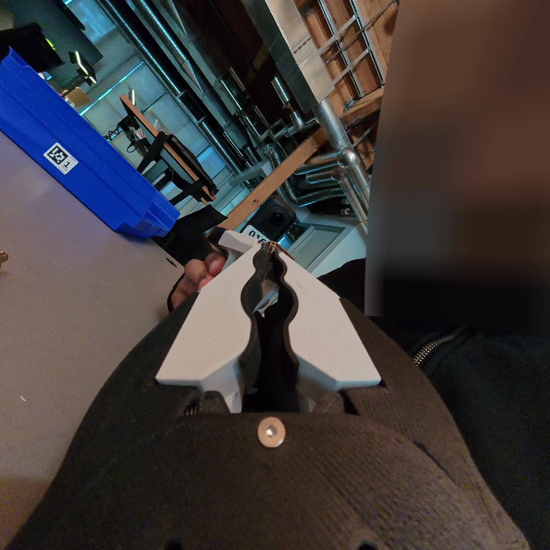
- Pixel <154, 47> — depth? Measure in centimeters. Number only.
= 491.3
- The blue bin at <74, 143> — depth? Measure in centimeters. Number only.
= 37.1
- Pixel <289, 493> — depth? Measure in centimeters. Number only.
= 4.2
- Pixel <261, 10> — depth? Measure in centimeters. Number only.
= 208.5
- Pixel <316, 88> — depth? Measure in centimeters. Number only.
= 237.8
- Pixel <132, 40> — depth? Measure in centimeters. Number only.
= 487.1
